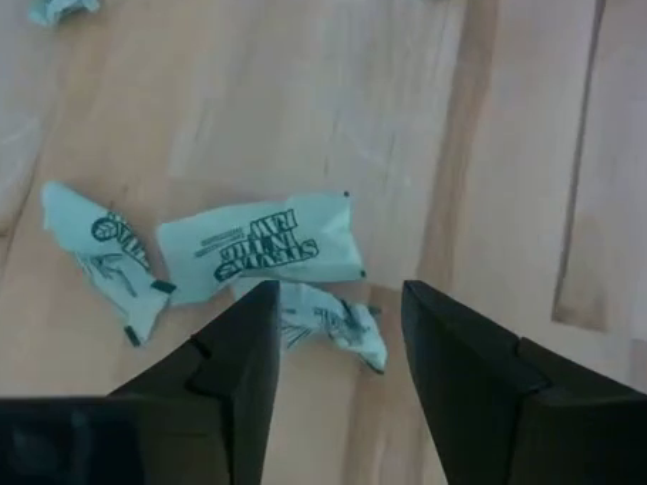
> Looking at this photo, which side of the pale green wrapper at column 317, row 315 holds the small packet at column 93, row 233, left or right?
left
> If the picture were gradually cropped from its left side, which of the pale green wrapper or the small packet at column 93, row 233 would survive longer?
the pale green wrapper
